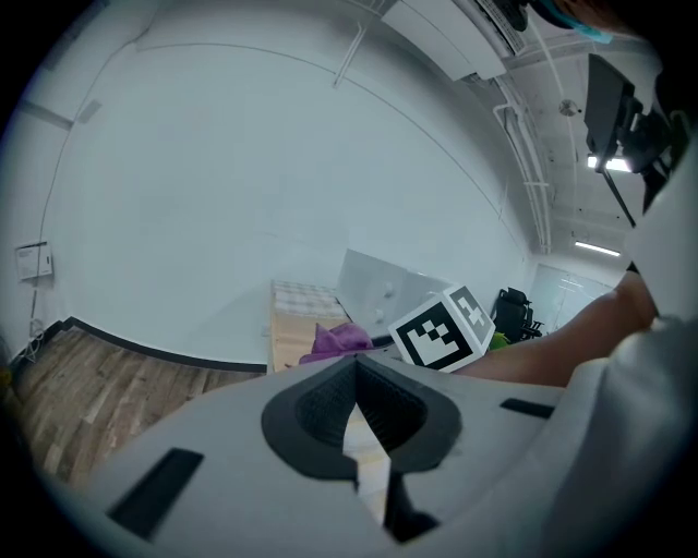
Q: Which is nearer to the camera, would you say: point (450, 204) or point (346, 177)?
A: point (346, 177)
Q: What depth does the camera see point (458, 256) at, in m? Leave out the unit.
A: 1.60
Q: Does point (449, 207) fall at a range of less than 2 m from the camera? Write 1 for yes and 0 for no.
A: 1
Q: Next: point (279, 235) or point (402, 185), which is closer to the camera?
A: point (279, 235)
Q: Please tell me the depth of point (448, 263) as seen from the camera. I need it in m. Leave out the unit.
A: 1.55
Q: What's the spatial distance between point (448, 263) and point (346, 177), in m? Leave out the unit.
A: 1.30
